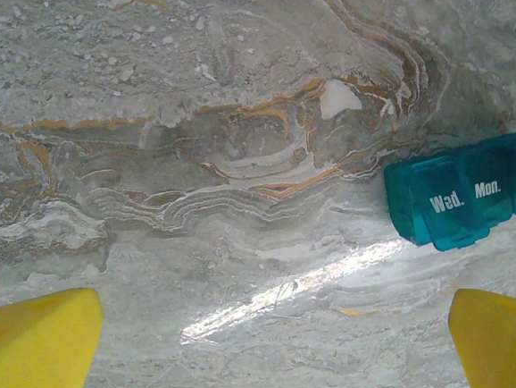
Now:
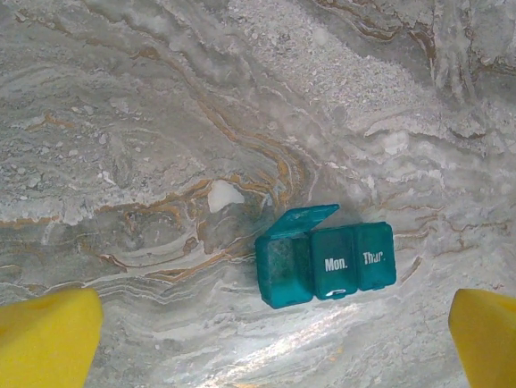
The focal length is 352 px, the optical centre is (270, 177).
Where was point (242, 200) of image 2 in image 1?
[359, 106]
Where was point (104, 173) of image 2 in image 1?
[202, 67]
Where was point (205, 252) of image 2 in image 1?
[315, 166]
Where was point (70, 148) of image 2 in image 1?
[164, 35]
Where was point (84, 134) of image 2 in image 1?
[179, 17]
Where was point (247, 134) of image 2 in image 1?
[369, 22]
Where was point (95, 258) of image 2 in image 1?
[195, 166]
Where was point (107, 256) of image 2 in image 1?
[208, 164]
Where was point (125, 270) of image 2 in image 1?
[227, 181]
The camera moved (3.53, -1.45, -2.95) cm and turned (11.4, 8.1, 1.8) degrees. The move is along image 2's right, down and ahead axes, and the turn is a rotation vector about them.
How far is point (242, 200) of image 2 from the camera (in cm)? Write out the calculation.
In image 1: (359, 106)
Lens distortion: small
Without the rotation = (359, 106) rotated by (-11.4, -8.1, -1.8) degrees = (305, 176)
Disparity in x = 305 - 242 = 63 px
Pixels from centre = 305 - 270 = 35 px
Depth = (focal length * move right - pixels from centre * move ahead) / disparity = (352 * 3.53 - 35 * (-2.95)) / 63 = (1242.56 - (-103.25)) / 63 = 1345.81 / 63 = 21.4 cm
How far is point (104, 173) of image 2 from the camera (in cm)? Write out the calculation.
In image 1: (202, 67)
Lens distortion: small
Without the rotation = (202, 67) rotated by (-11.4, -8.1, -1.8) degrees = (150, 141)
Disparity in x = 150 - 104 = 46 px
Pixels from centre = 150 - 270 = -120 px
Depth = (focal length * move right - pixels from centre * move ahead) / disparity = (352 * 3.53 - (-120) * (-2.95)) / 46 = (1242.56 - 354) / 46 = 888.56 / 46 = 19.3 cm
